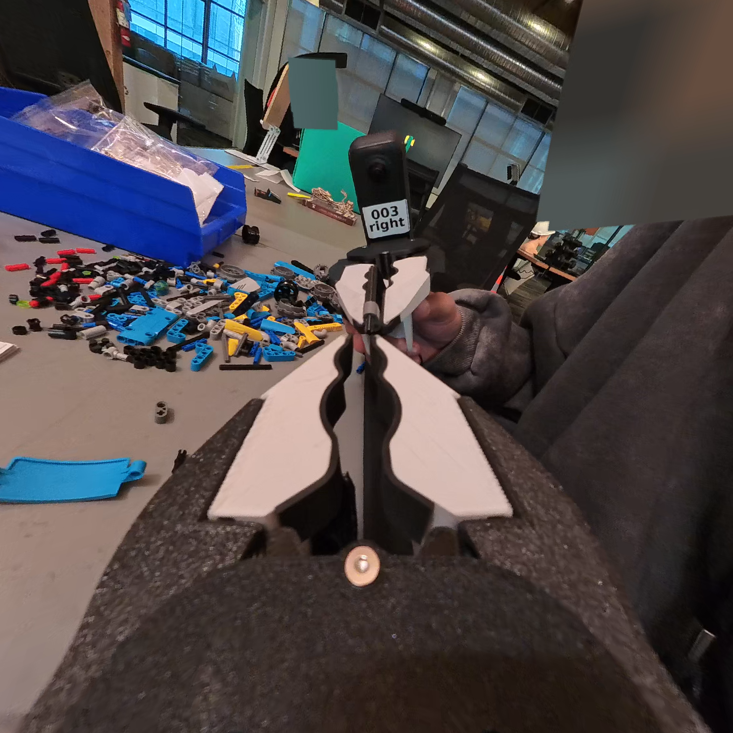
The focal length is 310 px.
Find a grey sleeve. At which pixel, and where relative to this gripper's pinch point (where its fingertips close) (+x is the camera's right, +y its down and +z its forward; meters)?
[369,307], offset (0.002, -0.016, 0.005)

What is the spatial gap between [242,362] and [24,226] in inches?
12.30

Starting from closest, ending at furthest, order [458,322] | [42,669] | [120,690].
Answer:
[120,690], [42,669], [458,322]

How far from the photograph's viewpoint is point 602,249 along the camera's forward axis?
3.55 metres

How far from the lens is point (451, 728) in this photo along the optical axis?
0.04 m

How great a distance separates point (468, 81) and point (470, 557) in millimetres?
6955

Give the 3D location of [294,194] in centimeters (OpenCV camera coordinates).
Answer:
(-24.8, -59.4, 106.1)

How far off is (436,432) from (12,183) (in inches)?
20.56

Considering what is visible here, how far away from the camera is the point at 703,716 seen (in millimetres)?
132

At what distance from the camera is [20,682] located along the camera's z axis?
4.52 inches

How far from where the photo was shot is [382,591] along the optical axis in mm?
49

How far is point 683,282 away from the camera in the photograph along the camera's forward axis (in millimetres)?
212

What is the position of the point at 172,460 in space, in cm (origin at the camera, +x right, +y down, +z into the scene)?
(-12.6, 6.1, 19.9)

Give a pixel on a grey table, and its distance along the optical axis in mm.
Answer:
(99, 396), 216 mm

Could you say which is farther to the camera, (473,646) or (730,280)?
(730,280)

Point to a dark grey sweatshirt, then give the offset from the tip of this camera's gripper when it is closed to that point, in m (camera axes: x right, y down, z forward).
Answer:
[634,396], offset (0.173, 0.034, 0.046)

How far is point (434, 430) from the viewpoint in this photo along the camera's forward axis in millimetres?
83

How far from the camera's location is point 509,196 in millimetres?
1192

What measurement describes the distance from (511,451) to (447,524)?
0.087ft

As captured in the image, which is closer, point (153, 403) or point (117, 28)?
point (153, 403)
